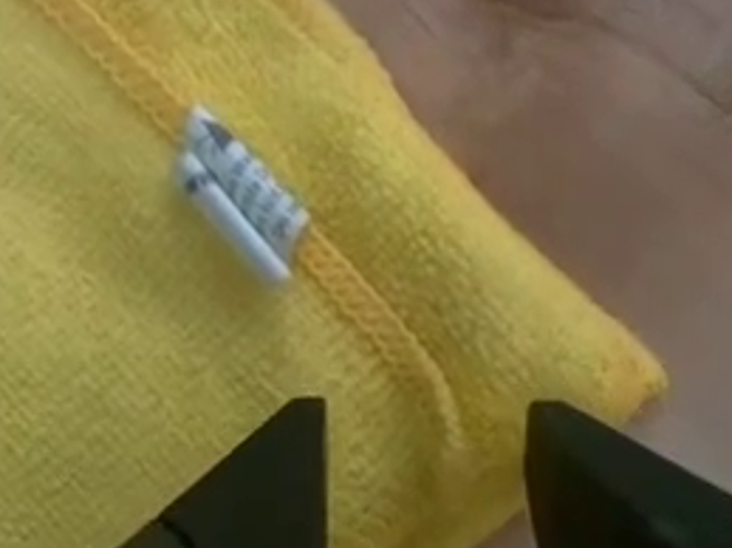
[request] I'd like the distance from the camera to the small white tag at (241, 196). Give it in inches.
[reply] The camera is 4.6 in from the small white tag at (241, 196).
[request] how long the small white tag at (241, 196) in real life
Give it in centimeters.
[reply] Probably 2.2 cm.
